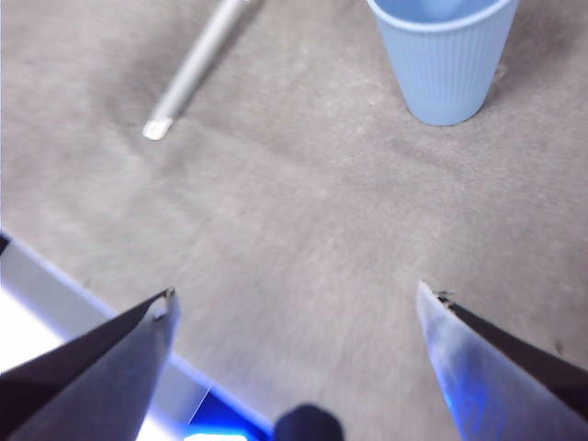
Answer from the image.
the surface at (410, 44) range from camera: 0.225 metres.
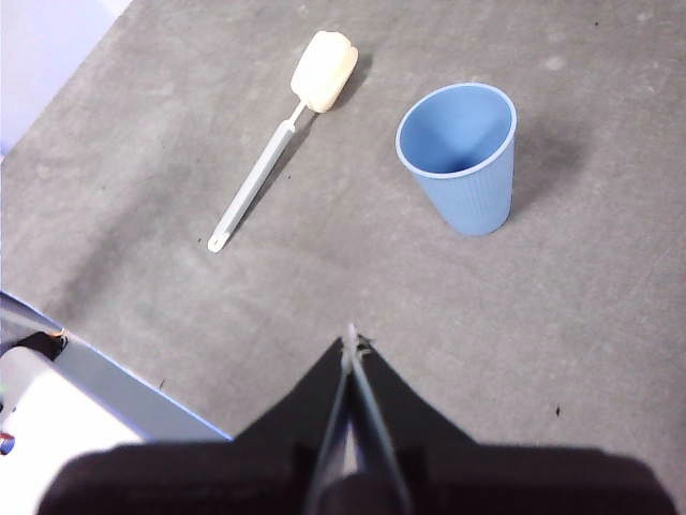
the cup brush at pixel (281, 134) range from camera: 0.524 metres.
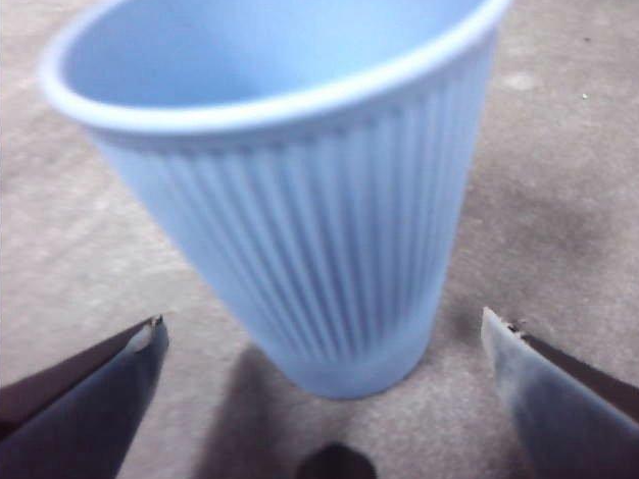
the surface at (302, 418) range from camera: 0.141 metres.
